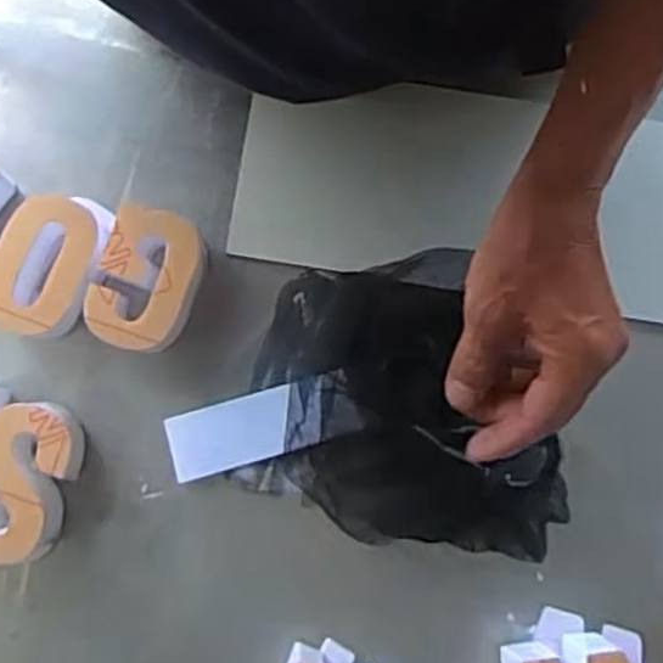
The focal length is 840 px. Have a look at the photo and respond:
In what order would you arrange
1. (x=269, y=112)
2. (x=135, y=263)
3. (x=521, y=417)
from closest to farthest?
(x=521, y=417), (x=135, y=263), (x=269, y=112)

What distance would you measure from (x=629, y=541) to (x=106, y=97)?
1.459 ft

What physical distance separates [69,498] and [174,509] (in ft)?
0.211

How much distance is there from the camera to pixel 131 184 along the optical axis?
55.6 centimetres

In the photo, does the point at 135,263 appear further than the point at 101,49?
No

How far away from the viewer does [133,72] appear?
570mm

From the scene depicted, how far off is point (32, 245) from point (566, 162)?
316mm

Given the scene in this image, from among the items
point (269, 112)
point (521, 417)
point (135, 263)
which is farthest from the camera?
point (269, 112)

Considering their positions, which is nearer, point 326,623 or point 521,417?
point 521,417

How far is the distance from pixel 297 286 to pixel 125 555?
0.633 ft

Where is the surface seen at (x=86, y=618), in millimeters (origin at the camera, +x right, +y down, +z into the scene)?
(-147, 166, 535)

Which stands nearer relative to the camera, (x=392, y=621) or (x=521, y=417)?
(x=521, y=417)

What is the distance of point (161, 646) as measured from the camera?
53.5cm

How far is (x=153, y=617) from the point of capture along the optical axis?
53.6 cm

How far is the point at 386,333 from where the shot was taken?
0.537 metres

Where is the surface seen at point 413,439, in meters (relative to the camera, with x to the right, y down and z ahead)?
(0.047, 0.061, 0.530)

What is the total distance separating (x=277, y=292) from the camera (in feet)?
1.819

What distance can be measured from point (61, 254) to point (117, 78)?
14.5 centimetres

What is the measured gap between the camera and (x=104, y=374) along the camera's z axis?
21.46 inches

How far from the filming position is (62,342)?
54.8 cm

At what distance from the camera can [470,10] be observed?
371 millimetres

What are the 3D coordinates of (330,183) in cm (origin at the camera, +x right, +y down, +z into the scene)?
(-0.1, -10.2, 56.6)

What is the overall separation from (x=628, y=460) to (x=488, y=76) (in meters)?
0.264
